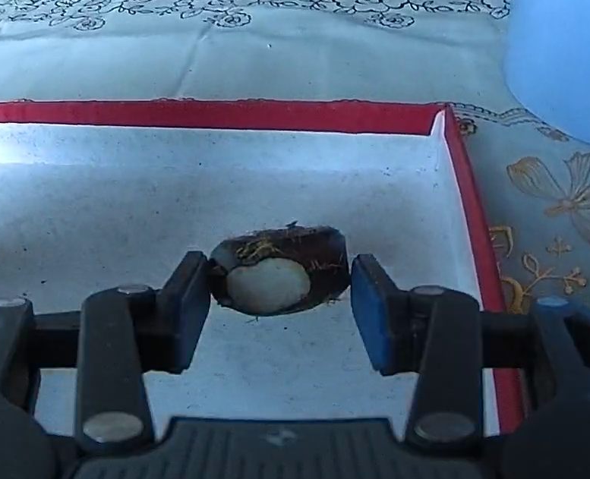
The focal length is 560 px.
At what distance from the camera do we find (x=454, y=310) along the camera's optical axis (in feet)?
0.30

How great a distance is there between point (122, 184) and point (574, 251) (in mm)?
204

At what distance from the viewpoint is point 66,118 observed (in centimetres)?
25.7

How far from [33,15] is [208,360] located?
0.40 metres

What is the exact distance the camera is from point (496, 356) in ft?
0.30

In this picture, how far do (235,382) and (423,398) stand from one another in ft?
0.41

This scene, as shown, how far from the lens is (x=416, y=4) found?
1.340 ft

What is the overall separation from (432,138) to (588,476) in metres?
0.21

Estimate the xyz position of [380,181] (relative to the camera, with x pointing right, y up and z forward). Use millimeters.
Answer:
(38, 26, 251)

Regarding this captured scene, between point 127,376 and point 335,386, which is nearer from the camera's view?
point 127,376

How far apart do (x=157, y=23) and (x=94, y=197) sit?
21.0cm

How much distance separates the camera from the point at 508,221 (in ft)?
0.76

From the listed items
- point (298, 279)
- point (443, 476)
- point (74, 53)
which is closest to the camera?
point (443, 476)

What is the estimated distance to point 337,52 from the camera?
0.35 meters

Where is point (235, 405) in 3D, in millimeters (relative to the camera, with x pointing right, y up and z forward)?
(-19, -55, 179)

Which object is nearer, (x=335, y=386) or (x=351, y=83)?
(x=335, y=386)

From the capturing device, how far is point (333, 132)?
24.7cm

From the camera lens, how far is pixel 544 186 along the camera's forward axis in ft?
0.81

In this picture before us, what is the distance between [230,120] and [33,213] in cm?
10.3

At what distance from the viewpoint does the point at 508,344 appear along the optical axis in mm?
91

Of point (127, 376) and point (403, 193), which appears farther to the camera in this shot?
point (403, 193)

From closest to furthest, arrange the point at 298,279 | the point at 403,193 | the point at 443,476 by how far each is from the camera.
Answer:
the point at 443,476, the point at 298,279, the point at 403,193

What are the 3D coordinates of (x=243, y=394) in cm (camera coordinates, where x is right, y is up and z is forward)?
(-1.6, -5.2, 18.2)
